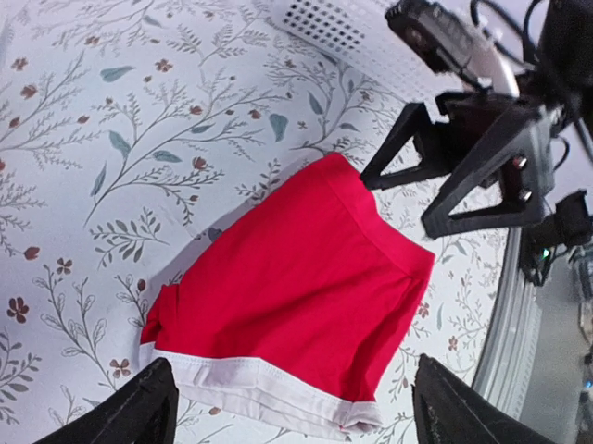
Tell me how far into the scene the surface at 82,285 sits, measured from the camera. About 171 millimeters.
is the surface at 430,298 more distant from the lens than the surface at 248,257 Yes.
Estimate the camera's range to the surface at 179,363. About 178 millimeters.
